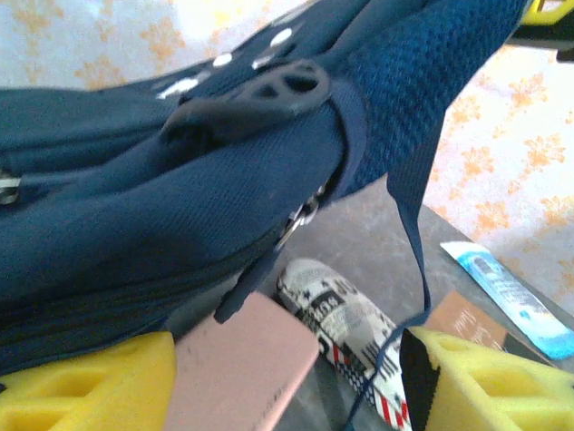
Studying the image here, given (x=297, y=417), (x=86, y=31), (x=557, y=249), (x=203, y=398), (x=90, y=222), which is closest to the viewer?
(x=90, y=222)

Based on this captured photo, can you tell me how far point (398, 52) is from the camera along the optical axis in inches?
3.36

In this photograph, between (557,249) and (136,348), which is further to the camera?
(557,249)

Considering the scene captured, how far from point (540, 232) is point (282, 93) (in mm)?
618

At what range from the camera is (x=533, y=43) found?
0.149 meters

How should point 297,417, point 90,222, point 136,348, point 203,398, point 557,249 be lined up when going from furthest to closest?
point 557,249, point 297,417, point 203,398, point 136,348, point 90,222

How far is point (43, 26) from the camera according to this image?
0.385 meters

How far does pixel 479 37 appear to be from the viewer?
93 millimetres

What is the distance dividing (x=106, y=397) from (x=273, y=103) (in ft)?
0.200

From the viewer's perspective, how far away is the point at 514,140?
56.2cm

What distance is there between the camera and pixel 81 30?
0.407 m

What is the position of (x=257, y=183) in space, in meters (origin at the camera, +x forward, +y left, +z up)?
(0.067, 0.006, 0.006)

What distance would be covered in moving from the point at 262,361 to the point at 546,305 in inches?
17.60

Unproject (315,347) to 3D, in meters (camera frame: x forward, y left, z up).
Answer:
(0.228, -0.018, -0.084)

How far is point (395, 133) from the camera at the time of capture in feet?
0.295

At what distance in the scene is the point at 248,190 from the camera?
0.066m

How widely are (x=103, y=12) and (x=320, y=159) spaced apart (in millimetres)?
458

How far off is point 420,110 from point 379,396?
0.201 metres

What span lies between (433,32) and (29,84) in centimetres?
47.6

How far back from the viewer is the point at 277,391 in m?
0.192

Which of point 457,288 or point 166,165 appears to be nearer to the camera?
point 166,165

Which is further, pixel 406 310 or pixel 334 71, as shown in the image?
pixel 406 310

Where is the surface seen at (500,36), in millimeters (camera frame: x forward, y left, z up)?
(98, -59, 49)
